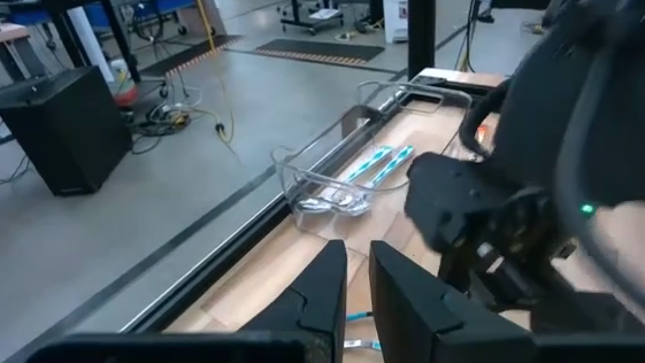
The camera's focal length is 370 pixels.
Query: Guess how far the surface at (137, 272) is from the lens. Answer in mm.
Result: Depth: 1627 mm.
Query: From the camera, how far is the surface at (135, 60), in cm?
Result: Estimated at 327.6 cm.
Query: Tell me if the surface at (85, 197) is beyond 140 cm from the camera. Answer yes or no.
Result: yes
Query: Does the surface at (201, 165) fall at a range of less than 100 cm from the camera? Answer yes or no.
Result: no
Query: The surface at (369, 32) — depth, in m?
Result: 4.329 m or so.
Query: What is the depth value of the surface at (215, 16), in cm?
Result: About 472.7 cm from the camera.
